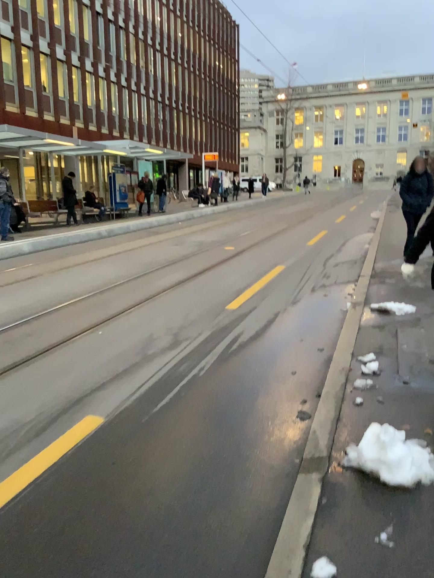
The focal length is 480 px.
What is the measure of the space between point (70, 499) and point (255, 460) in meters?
0.99

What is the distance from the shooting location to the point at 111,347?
4.74 m

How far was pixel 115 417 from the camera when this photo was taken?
10.6 ft

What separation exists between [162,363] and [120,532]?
6.95 feet

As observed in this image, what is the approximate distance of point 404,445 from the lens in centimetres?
240

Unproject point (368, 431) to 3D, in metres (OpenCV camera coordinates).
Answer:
(0.79, 0.78, 2.51)

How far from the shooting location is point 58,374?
4035mm

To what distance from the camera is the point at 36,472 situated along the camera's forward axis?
8.61 ft

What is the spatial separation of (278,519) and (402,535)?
533 mm

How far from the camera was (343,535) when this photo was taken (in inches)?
77.7

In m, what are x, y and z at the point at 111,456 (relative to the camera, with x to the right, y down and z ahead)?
(-0.61, 1.00, 2.77)

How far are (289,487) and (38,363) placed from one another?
277 cm

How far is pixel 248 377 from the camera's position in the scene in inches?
151

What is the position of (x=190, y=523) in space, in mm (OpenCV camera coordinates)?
(-119, 1101, 2195)

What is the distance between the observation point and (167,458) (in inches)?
107

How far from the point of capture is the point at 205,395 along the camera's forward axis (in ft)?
11.6

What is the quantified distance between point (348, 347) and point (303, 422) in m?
1.35
